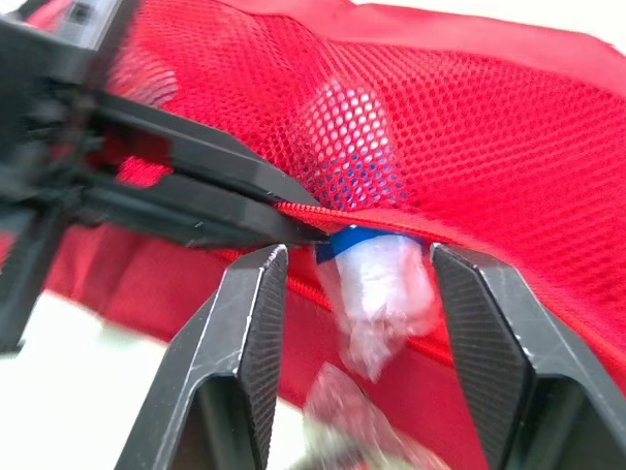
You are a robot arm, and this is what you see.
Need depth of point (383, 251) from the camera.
around 0.112 m
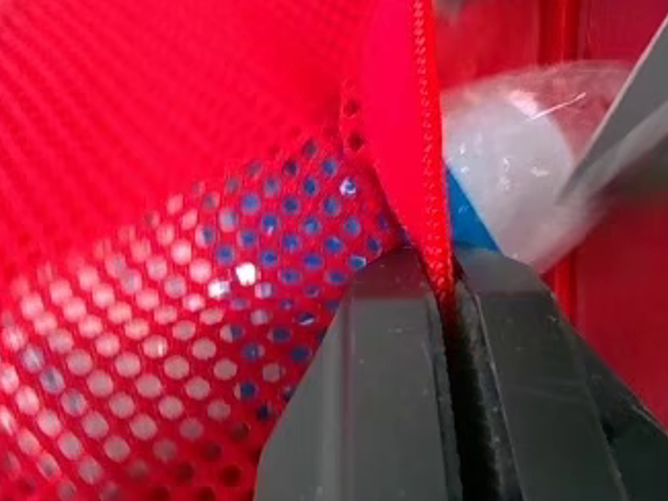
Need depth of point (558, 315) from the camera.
around 0.072 m
